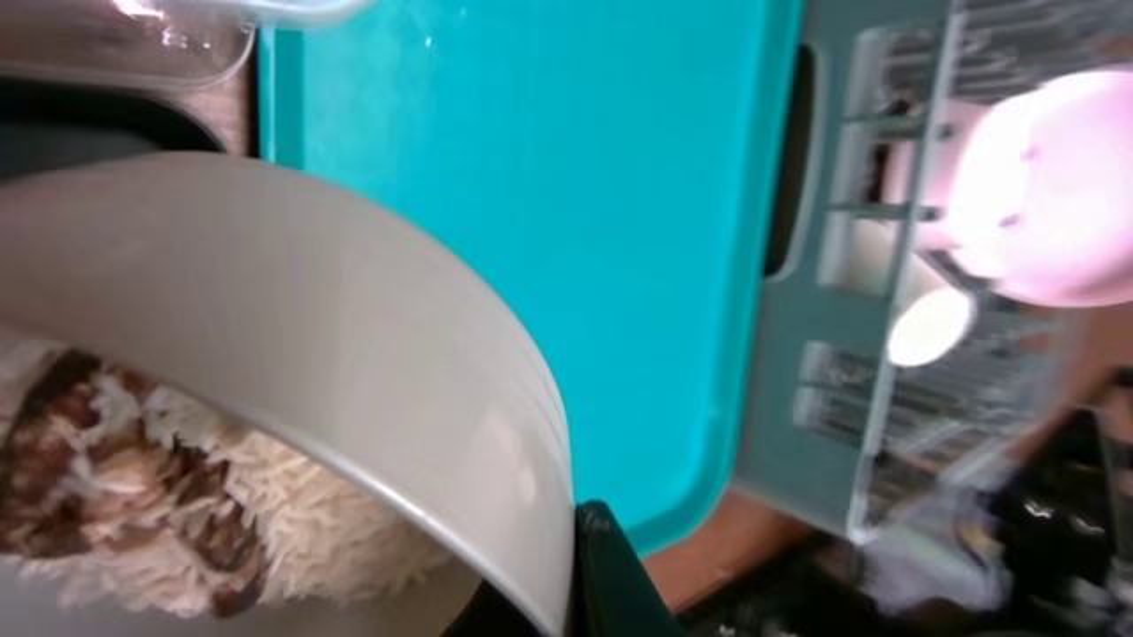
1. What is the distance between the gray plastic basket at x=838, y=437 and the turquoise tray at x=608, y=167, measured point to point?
The distance is about 22.8 cm.
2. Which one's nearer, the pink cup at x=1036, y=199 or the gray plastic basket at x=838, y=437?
The gray plastic basket, it seems.
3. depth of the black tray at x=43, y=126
The camera is 16.1 cm from the black tray at x=43, y=126.
